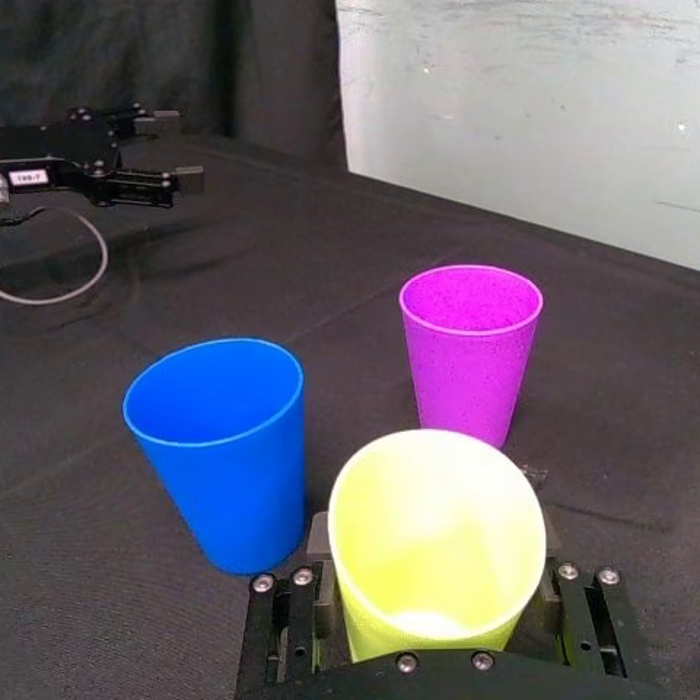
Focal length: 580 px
- Tell me the width of the blue cup near [215, 411] in the real world. Tell me briefly.
- The blue cup near [215, 411]: about 55 mm.
- The blue cup near [215, 411] length? Tell me briefly.
- I'd put the blue cup near [215, 411] at 92 mm.
- Which of the two, the blue cup near [215, 411] or the yellow-green cup near [419, 524], is further from the camera? Tell me briefly.
- My answer is the blue cup.
- What's the z-distance of the purple cup near [470, 317] from the camera? Tell me briefly.
- Close to 301 mm.
